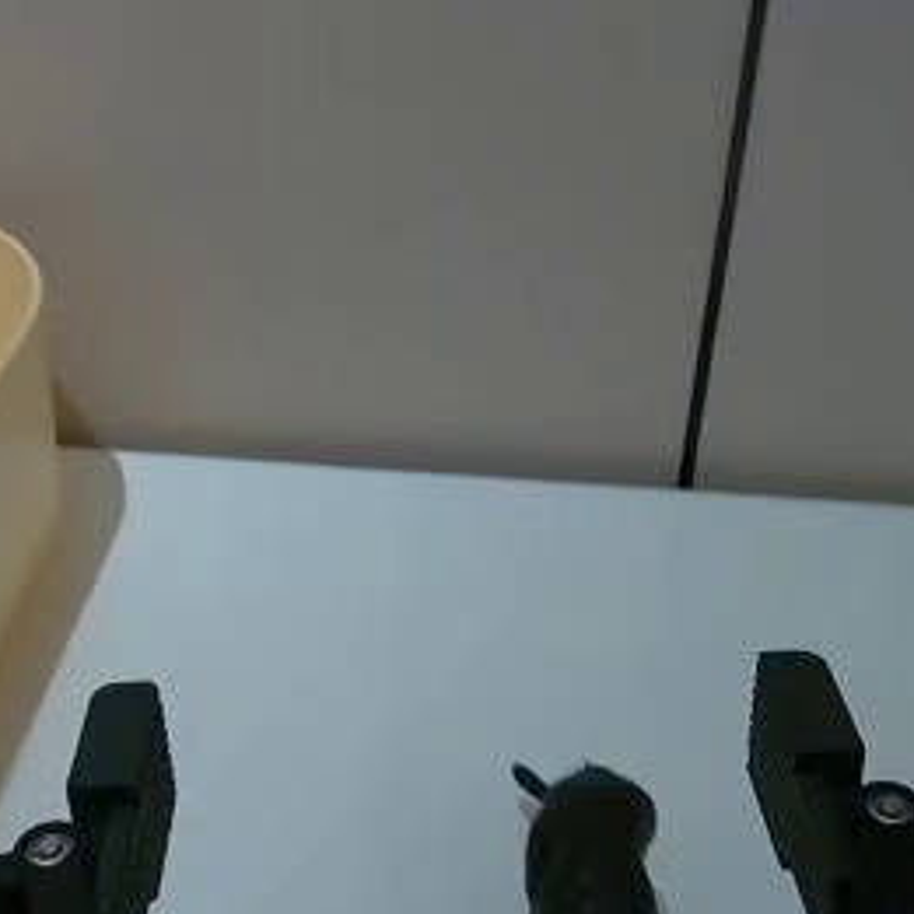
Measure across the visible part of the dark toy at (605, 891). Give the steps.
True size: about 2.4 cm
Edge pixels: (527, 891), (656, 891)
Size in pixels = 656 - 527 = 129 px
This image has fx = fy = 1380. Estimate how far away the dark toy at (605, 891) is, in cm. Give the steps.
Depth = focal length * true size / size in pixels = 1380 * 2.4 / 129 = 25.7 cm
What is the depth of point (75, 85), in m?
0.37
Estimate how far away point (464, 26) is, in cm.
34.7
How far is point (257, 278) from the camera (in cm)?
39.8
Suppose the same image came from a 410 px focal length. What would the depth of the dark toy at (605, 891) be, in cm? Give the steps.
Depth = focal length * true size / size in pixels = 410 * 2.4 / 129 = 7.6 cm
